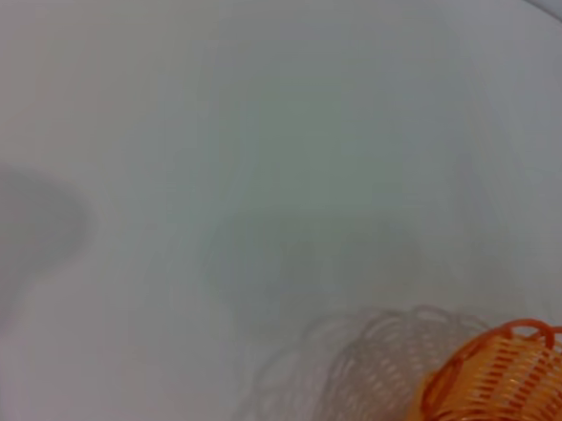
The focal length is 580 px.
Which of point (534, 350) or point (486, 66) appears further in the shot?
point (486, 66)

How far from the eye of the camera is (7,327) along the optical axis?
0.537ft

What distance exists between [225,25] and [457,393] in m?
0.180

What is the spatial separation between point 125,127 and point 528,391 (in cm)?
20.1

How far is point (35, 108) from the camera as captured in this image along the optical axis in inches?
7.42

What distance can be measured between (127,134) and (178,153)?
0.020 m

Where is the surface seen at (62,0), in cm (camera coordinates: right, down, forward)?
(-7.7, -7.4, 20.6)

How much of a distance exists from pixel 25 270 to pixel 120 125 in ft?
0.201

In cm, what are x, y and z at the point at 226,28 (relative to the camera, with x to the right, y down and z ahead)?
(-2.4, -7.8, 25.1)

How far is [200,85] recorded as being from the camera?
232 millimetres

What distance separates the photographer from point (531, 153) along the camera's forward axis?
385 mm

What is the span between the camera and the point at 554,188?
1.277 ft

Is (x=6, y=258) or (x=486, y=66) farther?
(x=486, y=66)

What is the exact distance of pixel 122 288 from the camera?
0.615ft

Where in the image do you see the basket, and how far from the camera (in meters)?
(509, 389), 0.250 meters

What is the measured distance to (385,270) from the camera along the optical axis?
0.874ft

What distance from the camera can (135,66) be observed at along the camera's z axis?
0.216 meters
